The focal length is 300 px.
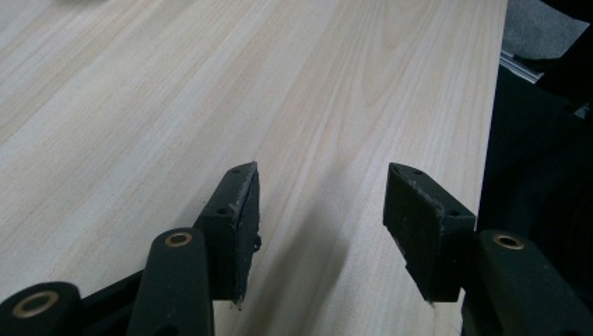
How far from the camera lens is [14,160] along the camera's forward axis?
0.362 feet

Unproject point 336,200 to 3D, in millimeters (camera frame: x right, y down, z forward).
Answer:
(17, 14, 132)

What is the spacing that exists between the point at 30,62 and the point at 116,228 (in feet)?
0.27

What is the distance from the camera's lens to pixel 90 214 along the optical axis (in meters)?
0.11

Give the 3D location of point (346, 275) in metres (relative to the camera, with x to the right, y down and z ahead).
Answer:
(0.020, 0.042, 0.121)

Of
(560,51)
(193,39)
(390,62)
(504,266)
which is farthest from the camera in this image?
(560,51)

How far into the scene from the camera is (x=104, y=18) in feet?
0.46

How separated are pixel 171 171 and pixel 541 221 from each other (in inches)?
9.77

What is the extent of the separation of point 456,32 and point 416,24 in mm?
29

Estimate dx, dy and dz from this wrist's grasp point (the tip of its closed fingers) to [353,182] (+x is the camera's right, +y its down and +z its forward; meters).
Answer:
(0.016, -0.001, 0.023)

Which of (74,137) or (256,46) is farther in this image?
(256,46)

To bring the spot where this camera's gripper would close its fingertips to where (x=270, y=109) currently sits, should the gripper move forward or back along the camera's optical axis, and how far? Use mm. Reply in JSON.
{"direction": "forward", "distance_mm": 28}

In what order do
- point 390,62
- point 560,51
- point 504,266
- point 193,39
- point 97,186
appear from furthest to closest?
point 560,51
point 390,62
point 193,39
point 97,186
point 504,266

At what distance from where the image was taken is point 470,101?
17.2 cm

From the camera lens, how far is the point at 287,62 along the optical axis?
0.15 metres

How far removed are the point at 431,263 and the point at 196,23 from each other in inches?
5.86

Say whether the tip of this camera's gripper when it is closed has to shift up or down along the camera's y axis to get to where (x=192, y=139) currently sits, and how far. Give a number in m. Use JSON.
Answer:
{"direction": "up", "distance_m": 0.020}

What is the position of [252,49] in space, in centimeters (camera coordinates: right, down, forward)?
(-2.2, -6.0, 15.2)

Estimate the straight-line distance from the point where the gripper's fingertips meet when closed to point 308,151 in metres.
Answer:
0.03

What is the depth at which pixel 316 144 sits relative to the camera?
0.14m

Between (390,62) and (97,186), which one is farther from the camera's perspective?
(390,62)

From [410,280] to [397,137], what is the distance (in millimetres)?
67

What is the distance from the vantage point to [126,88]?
5.13 inches

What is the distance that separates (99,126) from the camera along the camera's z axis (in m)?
0.12

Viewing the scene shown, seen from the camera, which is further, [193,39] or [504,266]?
[193,39]

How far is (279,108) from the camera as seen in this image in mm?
143

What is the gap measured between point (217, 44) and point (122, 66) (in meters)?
0.04
